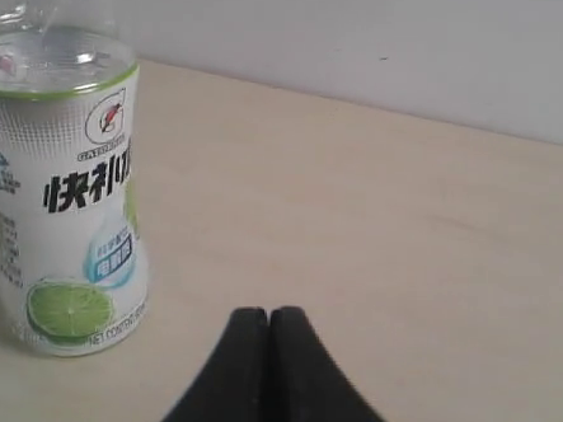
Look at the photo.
What depth would a depth sensor at the camera report for point (430,209)? Round it.
43 cm
Point (430,209) is how far from point (219,301)? Round it.
17 cm
Roughly how much farther back than point (542,167) is point (296,78)? Round it.
8 cm
When you look at this picture and think about how far things are from the camera, which would you say is nearer, point (510,215) or point (84,215)?
Point (84,215)
Relative to the camera, is point (156,153) nearer than point (219,301)? Yes or no?
No
